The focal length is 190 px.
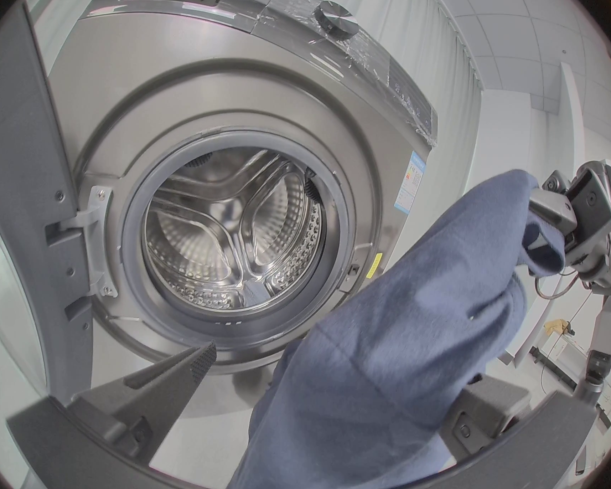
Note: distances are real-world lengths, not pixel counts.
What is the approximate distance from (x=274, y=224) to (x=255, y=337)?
1.194ft

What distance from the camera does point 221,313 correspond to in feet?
1.050

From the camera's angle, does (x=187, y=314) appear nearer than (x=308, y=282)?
Yes

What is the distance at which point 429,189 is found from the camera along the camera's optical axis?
1352mm

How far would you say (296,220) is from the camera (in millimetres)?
615

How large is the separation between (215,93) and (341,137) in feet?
0.537

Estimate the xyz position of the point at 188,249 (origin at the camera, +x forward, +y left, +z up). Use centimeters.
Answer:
(45.0, 32.0, -1.3)

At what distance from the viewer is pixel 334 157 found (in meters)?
0.242

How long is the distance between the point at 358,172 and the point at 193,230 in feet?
1.396

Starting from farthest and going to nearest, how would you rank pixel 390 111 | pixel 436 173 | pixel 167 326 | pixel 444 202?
pixel 444 202 > pixel 436 173 > pixel 390 111 > pixel 167 326

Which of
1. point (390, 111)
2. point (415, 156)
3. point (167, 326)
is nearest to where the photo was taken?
point (167, 326)

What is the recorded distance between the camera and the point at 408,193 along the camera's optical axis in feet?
1.100

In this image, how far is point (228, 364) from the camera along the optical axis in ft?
0.913

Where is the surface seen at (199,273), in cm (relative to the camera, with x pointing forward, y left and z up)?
(47.4, 30.1, -8.0)

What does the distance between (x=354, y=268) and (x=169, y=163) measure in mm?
330

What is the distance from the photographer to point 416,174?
1.074ft

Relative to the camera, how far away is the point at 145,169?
0.138 metres

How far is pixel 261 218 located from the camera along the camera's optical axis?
53.3cm

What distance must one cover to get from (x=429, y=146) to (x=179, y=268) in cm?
65.8

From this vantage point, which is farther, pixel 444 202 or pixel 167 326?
pixel 444 202

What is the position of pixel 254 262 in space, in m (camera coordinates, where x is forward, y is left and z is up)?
(0.572, 0.162, -0.057)

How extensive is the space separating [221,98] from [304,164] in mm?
121

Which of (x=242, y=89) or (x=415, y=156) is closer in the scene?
(x=242, y=89)
